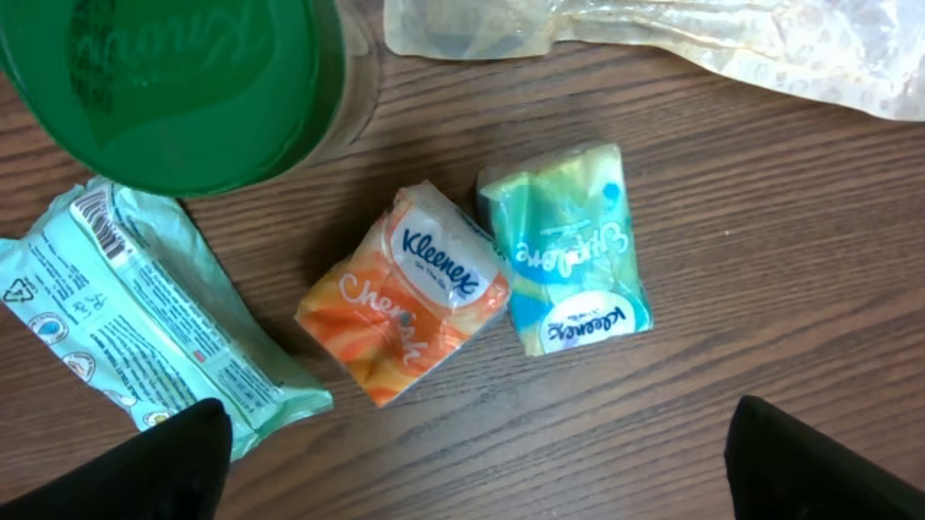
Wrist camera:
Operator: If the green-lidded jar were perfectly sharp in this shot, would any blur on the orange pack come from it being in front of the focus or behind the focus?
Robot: Behind the focus
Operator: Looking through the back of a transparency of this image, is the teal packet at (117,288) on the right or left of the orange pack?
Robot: Right
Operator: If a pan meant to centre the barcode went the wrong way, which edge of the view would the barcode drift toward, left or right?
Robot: Left
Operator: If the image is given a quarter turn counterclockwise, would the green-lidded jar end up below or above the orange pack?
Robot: Below
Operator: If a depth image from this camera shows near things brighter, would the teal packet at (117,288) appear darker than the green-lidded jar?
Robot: Yes
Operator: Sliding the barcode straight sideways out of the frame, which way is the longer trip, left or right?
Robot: Right
